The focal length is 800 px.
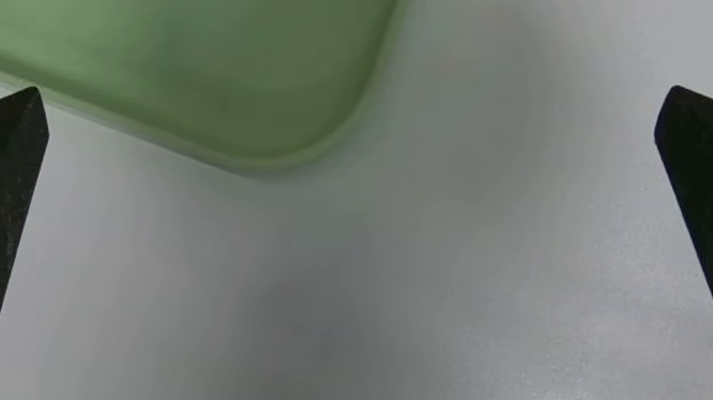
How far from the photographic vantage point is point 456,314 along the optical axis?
225 mm

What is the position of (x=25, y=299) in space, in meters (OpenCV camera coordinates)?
(-0.101, 0.030, 0.238)

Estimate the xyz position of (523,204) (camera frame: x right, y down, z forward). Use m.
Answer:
(0.044, 0.001, 0.222)

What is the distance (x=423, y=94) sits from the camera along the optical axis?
8.83 inches

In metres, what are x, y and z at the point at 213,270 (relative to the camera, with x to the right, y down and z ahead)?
(-0.042, 0.020, 0.231)

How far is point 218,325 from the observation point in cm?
23.2

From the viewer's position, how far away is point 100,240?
23.5 cm

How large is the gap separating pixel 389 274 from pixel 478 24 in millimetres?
73

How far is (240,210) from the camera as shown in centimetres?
23.0

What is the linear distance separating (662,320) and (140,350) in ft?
0.474

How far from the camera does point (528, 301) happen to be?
22.3 centimetres

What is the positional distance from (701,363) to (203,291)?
13.5 cm

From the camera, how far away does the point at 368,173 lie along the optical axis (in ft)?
0.742

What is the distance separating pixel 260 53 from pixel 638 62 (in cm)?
10.3

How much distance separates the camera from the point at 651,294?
0.219 metres

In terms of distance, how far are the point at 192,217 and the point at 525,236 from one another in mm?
94

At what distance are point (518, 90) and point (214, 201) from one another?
91 mm

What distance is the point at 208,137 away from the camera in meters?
0.229
